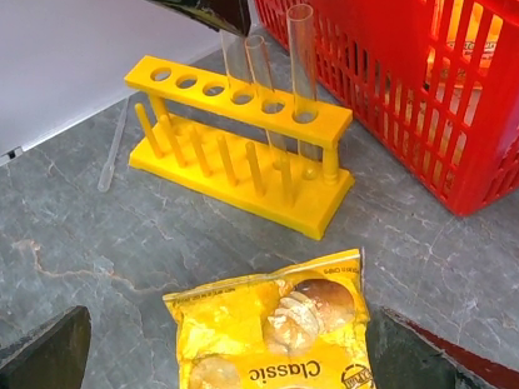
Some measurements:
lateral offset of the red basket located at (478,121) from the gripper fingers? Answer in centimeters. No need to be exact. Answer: Right by 17 centimeters.
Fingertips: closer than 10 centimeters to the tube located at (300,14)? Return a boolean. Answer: False
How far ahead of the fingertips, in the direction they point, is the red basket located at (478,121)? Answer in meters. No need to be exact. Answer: 0.20 meters.
